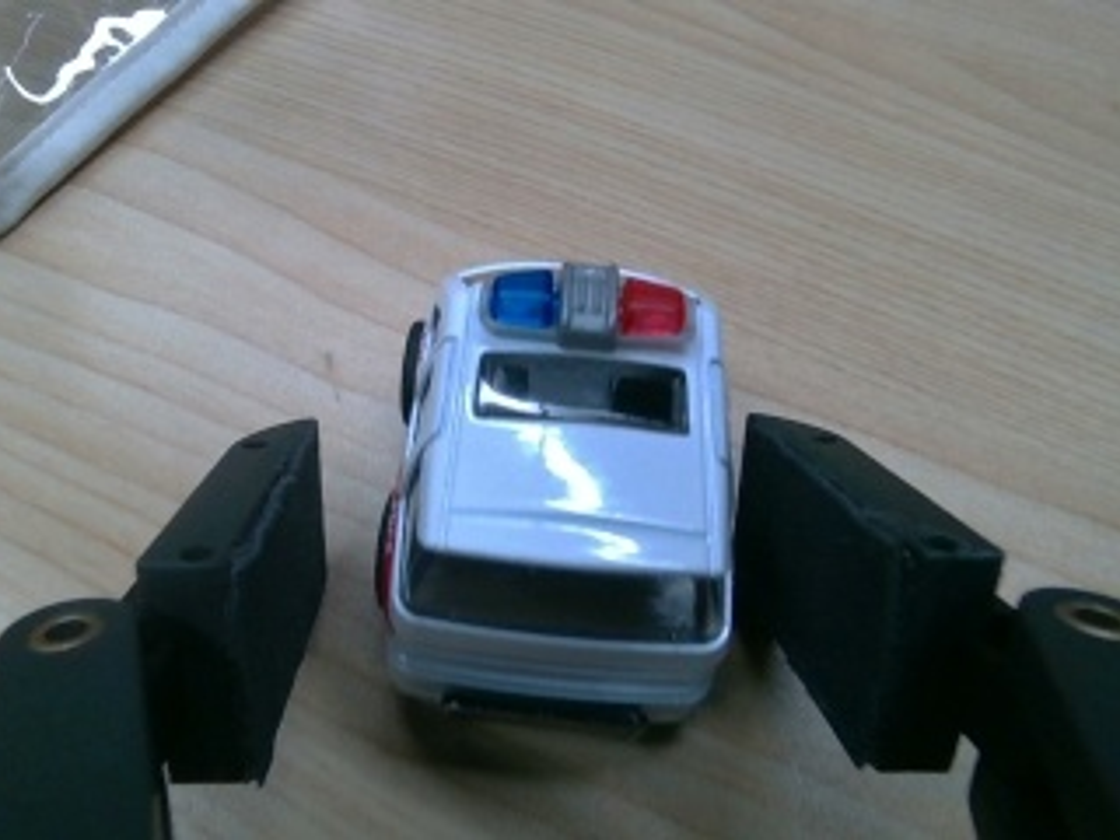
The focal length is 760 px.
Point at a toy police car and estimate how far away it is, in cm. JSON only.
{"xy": [561, 509], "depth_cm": 7.5}
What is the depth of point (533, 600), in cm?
7.5
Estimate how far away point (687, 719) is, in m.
0.098
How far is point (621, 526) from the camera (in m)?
0.074
